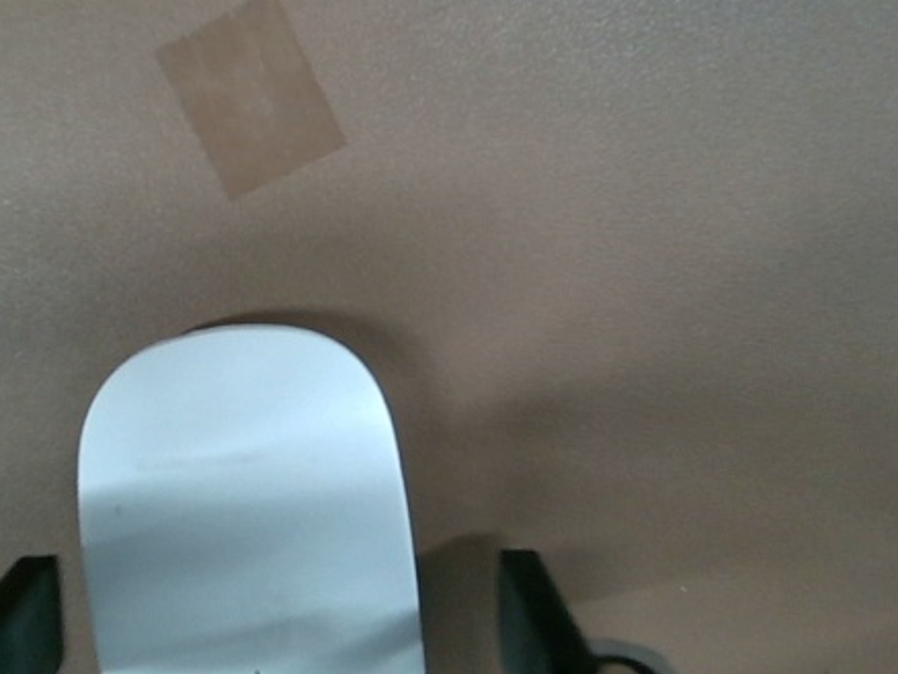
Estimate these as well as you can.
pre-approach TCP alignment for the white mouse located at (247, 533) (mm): 5 left, 19 up
